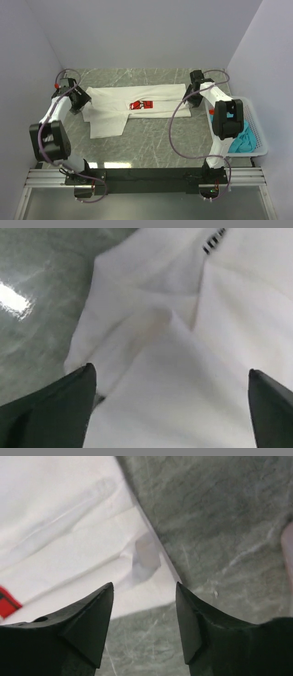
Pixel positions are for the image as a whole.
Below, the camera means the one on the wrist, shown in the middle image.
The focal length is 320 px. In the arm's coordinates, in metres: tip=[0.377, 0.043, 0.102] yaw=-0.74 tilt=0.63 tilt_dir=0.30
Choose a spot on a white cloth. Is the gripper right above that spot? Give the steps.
White cloth: at (289, 287)
Going straight down, the gripper lands at: (135, 323)
Gap right in the picture ≈ 0.127 m
Gap up in the picture ≈ 0.020 m
Picture right, in the arm's axes = (cos(yaw), sin(yaw)) = (cos(-0.74), sin(-0.74)) = (0.738, -0.674)
Picture up, in the arm's axes = (-sin(yaw), cos(yaw)) = (0.674, 0.738)
Move = gap right · picture right + gap up · picture up = 0.127 · (0.738, -0.674) + 0.020 · (0.674, 0.738) = (0.107, -0.071) m
New position = tip + move = (0.377, 0.043) + (0.107, -0.071) = (0.484, -0.028) m
Distance to move = √(0.107² + (-0.071)²) = 0.128 m
Lined up (within 0.02 m)? 0.128 ≥ 0.02, so no
